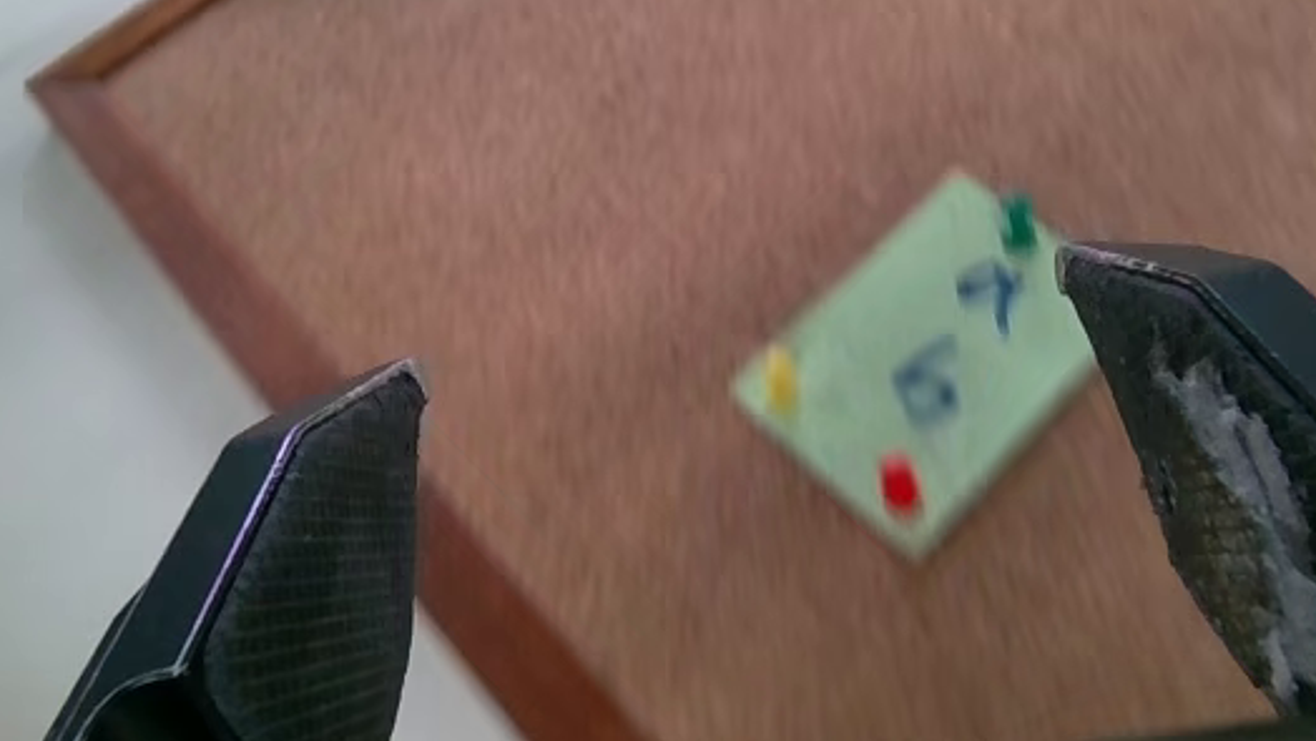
Comparing the brown tray at (568, 91) and the yellow pushpin at (779, 370), the smaller distance from the camera belongs to the yellow pushpin.
The green note at (943, 355) is roughly 0.054 metres across.
